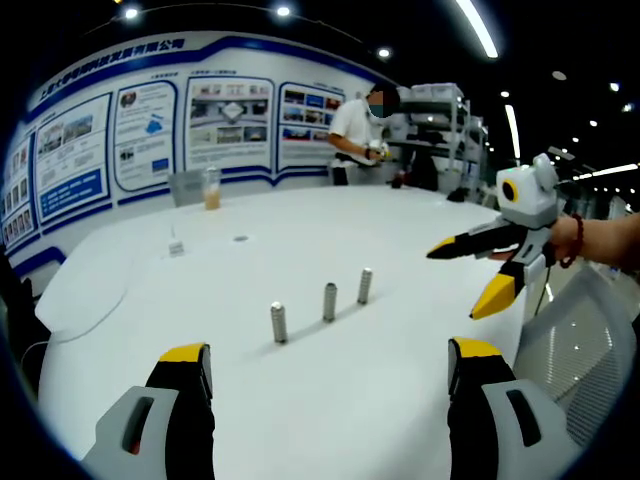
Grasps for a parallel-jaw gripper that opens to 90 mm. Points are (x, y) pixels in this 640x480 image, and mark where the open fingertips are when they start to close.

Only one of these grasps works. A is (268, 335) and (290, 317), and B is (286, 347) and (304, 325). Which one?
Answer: A

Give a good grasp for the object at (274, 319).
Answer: [[269, 319], [290, 332]]

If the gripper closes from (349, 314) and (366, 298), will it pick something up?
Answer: No

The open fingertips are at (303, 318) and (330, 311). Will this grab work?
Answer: No

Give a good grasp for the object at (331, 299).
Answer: [[319, 313], [339, 297]]

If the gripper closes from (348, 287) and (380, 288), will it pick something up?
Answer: Yes

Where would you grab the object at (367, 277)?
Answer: [[349, 284], [380, 291]]

